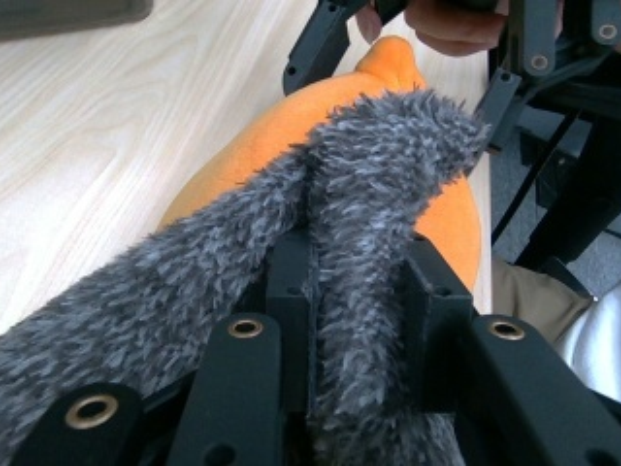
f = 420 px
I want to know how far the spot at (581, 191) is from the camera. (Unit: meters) 0.438 meters
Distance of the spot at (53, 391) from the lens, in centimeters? 7.1 centimeters
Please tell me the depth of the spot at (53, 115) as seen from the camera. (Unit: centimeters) 24.1 centimeters
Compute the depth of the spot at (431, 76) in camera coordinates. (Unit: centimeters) 35.4 centimeters
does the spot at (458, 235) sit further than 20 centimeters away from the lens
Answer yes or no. no
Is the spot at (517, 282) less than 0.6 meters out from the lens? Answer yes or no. yes
